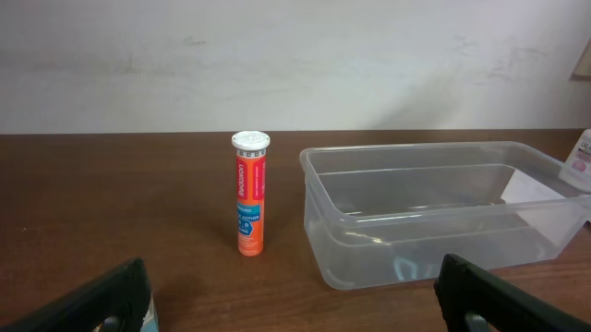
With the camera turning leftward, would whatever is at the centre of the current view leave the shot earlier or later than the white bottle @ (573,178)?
Later.
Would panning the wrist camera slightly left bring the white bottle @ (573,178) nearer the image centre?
No.
